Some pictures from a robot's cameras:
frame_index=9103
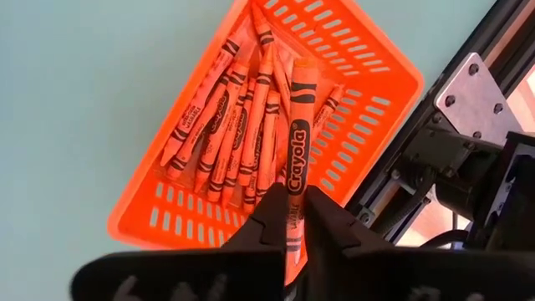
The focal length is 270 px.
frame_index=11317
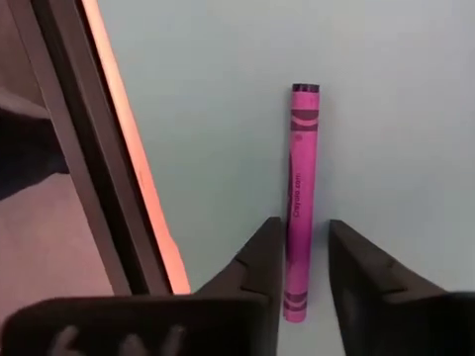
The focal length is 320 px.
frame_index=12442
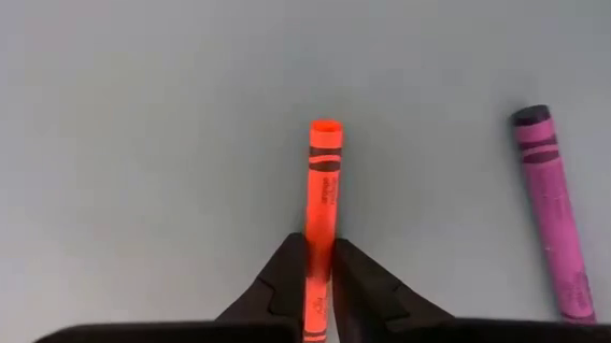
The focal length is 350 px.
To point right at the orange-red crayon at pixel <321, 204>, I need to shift 1 mm left and 19 mm up.
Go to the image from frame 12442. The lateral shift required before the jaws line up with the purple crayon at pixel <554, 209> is 64 mm right.
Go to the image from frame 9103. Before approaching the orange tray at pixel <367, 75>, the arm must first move 53 mm right and 40 mm up.
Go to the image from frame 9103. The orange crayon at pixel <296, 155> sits 24 mm from the gripper's fingertips.
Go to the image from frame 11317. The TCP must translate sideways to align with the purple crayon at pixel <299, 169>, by 3 mm left.
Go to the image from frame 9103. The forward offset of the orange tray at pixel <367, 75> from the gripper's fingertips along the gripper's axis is 87 mm.
